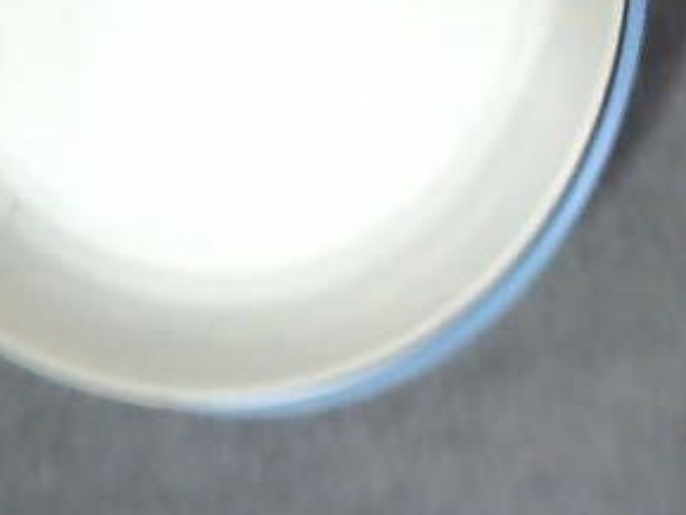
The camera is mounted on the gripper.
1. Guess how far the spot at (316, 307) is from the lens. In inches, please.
That's 10.1 in.
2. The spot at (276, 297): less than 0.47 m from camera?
yep
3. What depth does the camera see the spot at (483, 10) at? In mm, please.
Around 228 mm.
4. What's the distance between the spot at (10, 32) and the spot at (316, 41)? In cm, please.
It's about 8.3 cm.
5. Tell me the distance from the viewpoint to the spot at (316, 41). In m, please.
Estimated at 0.245 m.
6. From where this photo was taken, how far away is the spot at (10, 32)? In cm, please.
I'd estimate 26.8 cm.
